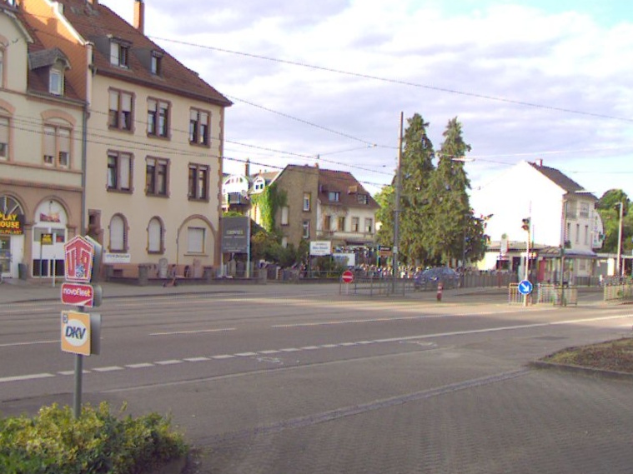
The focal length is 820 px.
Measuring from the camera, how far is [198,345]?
620 inches

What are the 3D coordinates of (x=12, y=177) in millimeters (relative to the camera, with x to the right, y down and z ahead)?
(-15122, -2910, 39430)

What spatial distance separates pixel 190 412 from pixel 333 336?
31.9 feet

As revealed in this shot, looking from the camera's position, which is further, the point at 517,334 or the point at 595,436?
the point at 517,334

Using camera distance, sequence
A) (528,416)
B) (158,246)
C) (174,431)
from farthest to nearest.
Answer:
1. (158,246)
2. (528,416)
3. (174,431)

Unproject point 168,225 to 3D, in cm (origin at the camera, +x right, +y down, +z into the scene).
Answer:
(-910, -70, 4976)

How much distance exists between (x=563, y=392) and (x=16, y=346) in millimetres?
8908

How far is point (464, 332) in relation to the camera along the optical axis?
2110 cm

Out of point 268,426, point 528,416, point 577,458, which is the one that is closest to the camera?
point 577,458

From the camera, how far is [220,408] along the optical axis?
30.8 feet

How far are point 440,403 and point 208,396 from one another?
111 inches

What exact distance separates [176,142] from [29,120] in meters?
11.4

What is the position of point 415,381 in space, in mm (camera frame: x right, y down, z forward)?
(1384, 2019, 12128)

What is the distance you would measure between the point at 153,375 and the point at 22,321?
8.01 meters

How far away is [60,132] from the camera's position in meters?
42.5

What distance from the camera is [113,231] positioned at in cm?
4589

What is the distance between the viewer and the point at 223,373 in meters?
12.6

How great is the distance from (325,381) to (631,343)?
6.52 metres

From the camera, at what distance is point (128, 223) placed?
46.7m

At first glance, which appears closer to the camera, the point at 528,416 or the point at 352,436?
the point at 352,436

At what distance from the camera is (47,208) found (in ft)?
137

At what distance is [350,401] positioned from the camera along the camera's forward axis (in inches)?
400
